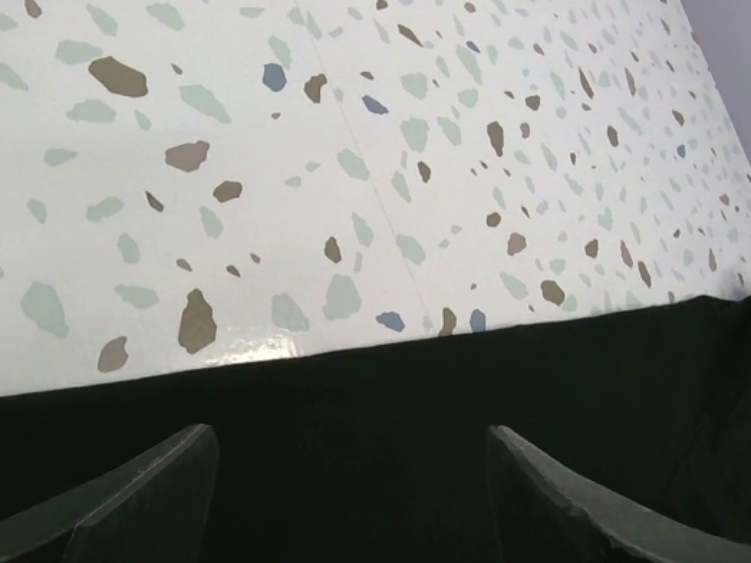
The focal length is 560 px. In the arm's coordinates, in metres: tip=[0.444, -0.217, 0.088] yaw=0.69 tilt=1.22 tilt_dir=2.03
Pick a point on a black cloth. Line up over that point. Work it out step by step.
Black cloth: pixel (371, 470)
Going straight down, the gripper lands at: (250, 463)
Gap right in the picture: about 0.052 m
Gap up in the picture: about 0.001 m
Picture right, in the arm's axes = (cos(yaw), sin(yaw)) = (cos(0.69), sin(0.69)) = (0.771, 0.637)
Picture up, in the arm's axes = (-sin(yaw), cos(yaw)) = (-0.637, 0.771)
Move = gap right * picture right + gap up * picture up = 0.052 * (0.771, 0.637) + 0.001 * (-0.637, 0.771) = (0.039, 0.034) m
New position = tip + move = (0.444, -0.217) + (0.039, 0.034) = (0.483, -0.183) m
Distance to move = sqrt(0.039^2 + 0.034^2) = 0.052 m
Lined up to begin with (within 0.02 m)? 0.052 >= 0.02, so no
